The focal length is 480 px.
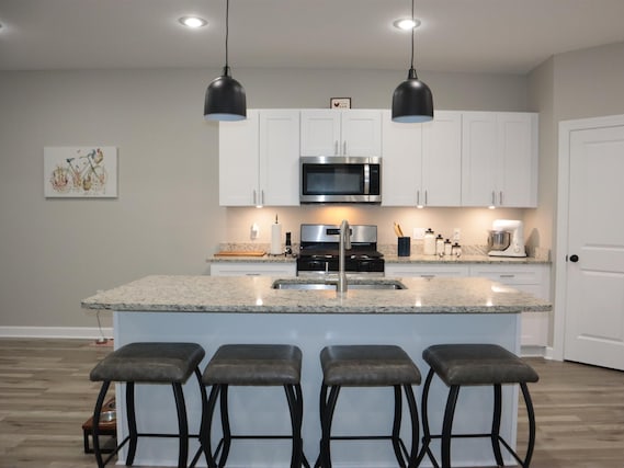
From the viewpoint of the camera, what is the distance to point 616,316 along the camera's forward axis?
154 inches

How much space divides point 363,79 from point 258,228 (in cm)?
181

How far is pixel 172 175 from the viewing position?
488cm

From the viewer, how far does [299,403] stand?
6.84ft

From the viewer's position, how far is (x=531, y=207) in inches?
178

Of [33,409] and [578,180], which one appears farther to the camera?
[578,180]

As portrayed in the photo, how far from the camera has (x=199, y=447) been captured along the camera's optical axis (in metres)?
2.43

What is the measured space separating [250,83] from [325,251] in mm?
1828

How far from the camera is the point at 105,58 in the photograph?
4537 mm

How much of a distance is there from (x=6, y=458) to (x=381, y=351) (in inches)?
81.3

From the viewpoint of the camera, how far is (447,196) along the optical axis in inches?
176

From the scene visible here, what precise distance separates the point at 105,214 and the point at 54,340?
1.36 metres

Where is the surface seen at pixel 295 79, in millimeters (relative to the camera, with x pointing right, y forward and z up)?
(-161, 4776, 1531)

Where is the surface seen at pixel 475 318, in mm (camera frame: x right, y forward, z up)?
(811, 2368, -419)

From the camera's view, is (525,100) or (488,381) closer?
(488,381)

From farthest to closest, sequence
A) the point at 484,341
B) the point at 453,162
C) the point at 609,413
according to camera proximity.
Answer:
1. the point at 453,162
2. the point at 609,413
3. the point at 484,341

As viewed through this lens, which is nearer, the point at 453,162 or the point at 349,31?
the point at 349,31

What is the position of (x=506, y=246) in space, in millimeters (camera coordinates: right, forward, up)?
(1817, 4457, -113)

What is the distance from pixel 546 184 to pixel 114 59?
416 centimetres

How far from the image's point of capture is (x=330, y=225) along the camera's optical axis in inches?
188

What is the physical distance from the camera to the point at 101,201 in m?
4.94

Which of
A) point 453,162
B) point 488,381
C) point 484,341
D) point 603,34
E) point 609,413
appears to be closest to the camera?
point 488,381

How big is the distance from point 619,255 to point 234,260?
3227 millimetres
